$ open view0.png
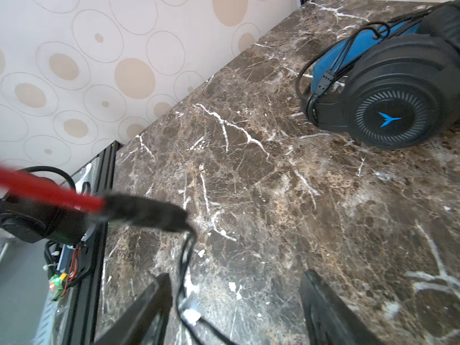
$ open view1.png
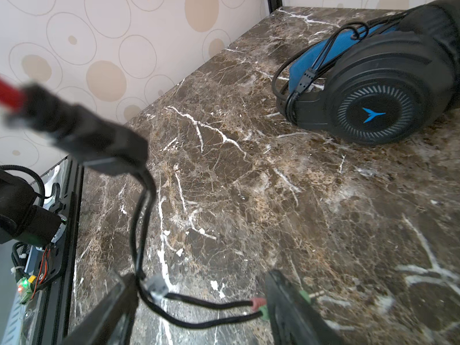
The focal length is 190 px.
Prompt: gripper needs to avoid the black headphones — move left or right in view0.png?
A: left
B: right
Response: A

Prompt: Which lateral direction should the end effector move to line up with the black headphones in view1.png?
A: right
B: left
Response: A

